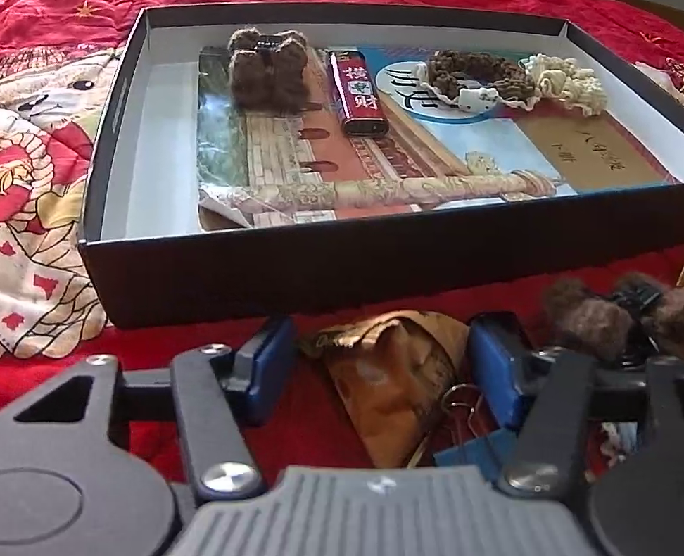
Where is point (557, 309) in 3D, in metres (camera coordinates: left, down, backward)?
(-0.072, 0.012, -0.166)

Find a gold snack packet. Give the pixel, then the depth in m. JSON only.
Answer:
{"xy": [390, 376], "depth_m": 0.145}

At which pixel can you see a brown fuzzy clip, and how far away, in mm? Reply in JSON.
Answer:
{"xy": [267, 70], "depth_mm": 255}

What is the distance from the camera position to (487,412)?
0.152m

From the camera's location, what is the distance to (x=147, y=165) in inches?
9.22

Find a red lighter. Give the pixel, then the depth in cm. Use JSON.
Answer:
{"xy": [359, 91], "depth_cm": 26.8}

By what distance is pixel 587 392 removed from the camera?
8.7 centimetres

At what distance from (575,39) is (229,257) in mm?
335

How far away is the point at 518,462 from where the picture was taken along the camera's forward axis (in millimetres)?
67

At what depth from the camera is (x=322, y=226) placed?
15.8 centimetres

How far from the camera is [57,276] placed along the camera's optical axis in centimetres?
18.6

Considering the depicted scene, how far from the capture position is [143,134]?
25.2cm

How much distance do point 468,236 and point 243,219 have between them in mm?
81

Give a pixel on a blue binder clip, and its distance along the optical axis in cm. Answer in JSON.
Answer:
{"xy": [475, 454], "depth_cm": 14.6}

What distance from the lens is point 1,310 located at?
0.166 meters

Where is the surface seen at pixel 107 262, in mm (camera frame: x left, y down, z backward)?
(71, -3, -148)

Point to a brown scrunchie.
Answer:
(478, 74)

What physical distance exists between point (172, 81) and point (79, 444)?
268 millimetres

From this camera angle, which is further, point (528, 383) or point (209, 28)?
point (209, 28)

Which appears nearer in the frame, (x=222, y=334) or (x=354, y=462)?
(x=354, y=462)

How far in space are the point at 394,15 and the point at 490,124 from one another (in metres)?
0.113

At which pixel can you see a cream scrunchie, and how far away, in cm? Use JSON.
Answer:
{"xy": [566, 81], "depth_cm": 28.9}
